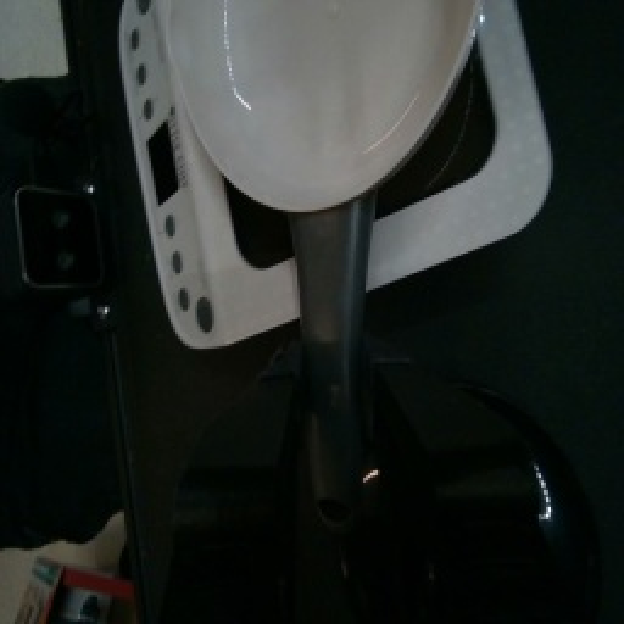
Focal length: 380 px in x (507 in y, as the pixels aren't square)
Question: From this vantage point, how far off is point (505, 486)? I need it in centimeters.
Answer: 7.2 centimeters.

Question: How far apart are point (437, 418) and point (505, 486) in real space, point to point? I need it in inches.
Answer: 0.7 inches.

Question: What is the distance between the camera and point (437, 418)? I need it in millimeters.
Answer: 87 millimeters.

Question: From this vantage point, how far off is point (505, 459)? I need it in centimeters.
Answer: 7.4 centimeters.

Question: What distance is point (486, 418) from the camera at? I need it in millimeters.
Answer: 86 millimeters.

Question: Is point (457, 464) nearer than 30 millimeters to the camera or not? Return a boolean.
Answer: False

